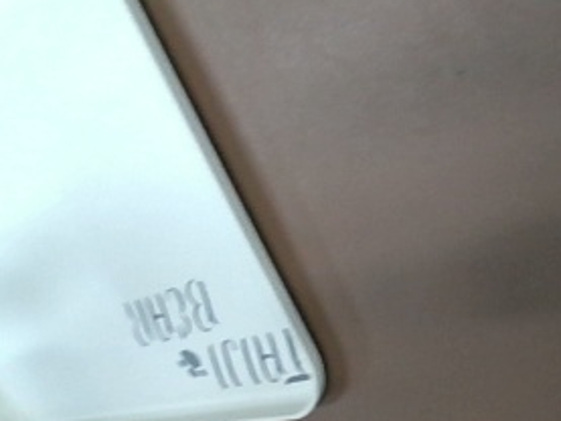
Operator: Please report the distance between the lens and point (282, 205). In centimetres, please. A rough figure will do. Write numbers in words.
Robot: Thirty-seven centimetres.
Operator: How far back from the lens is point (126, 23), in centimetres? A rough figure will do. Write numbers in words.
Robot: Thirty-eight centimetres.
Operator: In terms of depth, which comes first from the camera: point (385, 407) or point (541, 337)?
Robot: Point (541, 337).
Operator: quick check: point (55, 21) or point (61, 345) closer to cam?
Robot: Point (55, 21).
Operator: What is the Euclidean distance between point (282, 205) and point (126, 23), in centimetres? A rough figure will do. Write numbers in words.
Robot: Eleven centimetres.
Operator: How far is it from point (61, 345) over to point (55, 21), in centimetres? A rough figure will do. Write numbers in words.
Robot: Twenty-three centimetres.
